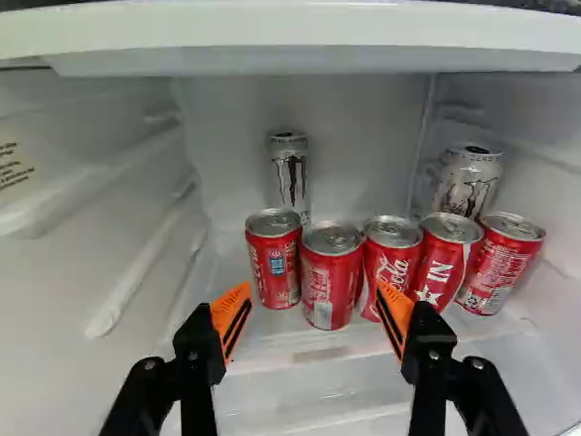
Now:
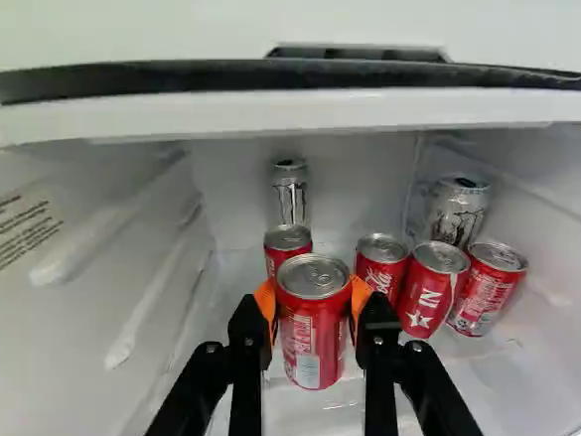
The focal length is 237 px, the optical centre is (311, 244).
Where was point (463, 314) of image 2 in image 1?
[473, 290]
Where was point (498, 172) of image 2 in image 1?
[511, 139]
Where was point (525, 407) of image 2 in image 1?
[537, 389]
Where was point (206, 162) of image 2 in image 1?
[200, 135]
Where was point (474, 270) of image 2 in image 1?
[487, 241]
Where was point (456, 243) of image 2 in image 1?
[467, 215]
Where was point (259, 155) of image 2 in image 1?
[257, 128]
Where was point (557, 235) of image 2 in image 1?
[577, 202]
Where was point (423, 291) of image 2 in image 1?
[432, 264]
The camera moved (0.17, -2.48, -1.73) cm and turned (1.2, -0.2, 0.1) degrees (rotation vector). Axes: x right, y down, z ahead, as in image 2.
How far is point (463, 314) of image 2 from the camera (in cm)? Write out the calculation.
Same point in image 1: (473, 290)
Lens distortion: small
With the camera's turn undone = (473, 290) rotated by (-1.2, 0.2, -0.1) degrees = (475, 295)
Shift in y = 295 - 314 = -19 px
Pixels from centre = 295 - 244 = 51 px
Depth = (focal length × move down - pixels from centre × move ahead) / shift = (237 × (-2.48) - 51 × (-1.73)) / (-19) = (-587.76 - (-88.23)) / (-19) = -499.53 / (-19) = 26.3 cm
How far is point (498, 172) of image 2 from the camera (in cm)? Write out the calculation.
Same point in image 1: (511, 139)
Lens distortion: small
With the camera's turn undone = (511, 139) rotated by (-1.2, 0.2, -0.1) degrees = (510, 144)
Shift in y = 144 - 172 = -28 px
Pixels from centre = 144 - 244 = -100 px
Depth = (focal length × move down - pixels from centre × move ahead) / shift = (237 × (-2.48) - (-100) × (-1.73)) / (-28) = (-587.76 - 173) / (-28) = -760.76 / (-28) = 27.2 cm
